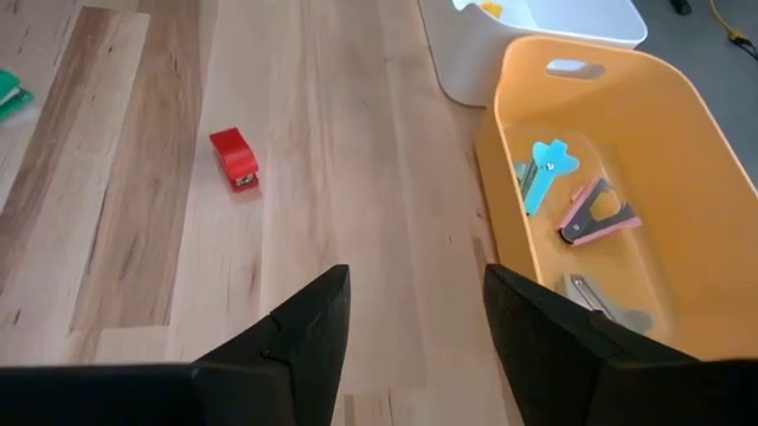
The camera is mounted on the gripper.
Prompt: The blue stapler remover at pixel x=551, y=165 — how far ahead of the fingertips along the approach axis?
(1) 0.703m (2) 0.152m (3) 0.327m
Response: (2)

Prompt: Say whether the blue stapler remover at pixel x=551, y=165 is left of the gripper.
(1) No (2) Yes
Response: (1)

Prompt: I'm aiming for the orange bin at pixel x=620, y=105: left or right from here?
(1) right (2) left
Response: (1)

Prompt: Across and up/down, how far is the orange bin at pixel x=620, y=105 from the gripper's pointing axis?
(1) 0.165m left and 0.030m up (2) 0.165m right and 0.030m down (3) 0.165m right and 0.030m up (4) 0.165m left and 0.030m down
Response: (3)

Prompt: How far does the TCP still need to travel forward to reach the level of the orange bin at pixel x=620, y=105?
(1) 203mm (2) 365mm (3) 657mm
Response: (1)

